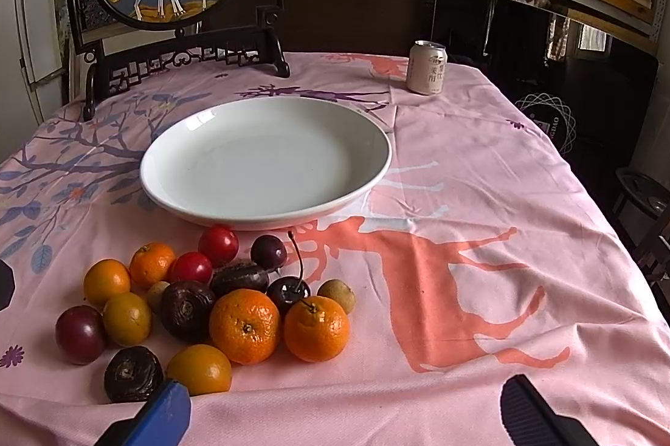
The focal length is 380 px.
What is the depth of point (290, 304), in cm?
23.4
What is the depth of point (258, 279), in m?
0.24
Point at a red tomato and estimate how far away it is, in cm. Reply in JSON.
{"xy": [194, 267], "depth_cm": 25.1}
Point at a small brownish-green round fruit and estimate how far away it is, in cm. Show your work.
Position in the image: (333, 289)
Edges: (323, 283), (354, 304)
Span in the image = sqrt((354 - 323)**2 + (304 - 283)**2) = 37 px
Physical span ~ 2.5 cm
Distance from the camera = focal length * physical span / span in the image = 380 * 2.5 / 37 = 25.7 cm
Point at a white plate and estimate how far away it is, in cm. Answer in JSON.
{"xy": [269, 163], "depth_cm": 37.8}
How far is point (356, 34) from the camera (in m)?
1.11
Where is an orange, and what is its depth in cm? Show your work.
Position in the image: (245, 319)
Edges: (239, 363), (248, 289)
Span in the image = sqrt((248 - 239)**2 + (363 - 289)**2) = 75 px
Physical span ~ 4.4 cm
Distance from the camera = focal length * physical span / span in the image = 380 * 4.4 / 75 = 22.3 cm
